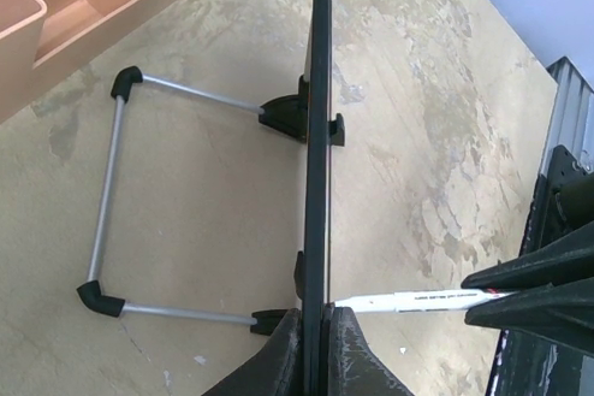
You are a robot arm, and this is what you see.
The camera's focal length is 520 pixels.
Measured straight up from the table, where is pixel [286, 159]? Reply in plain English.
It's 0mm up.
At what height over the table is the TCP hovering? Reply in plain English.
The tips are 183mm up.
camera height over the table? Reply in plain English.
The camera is at 306mm.
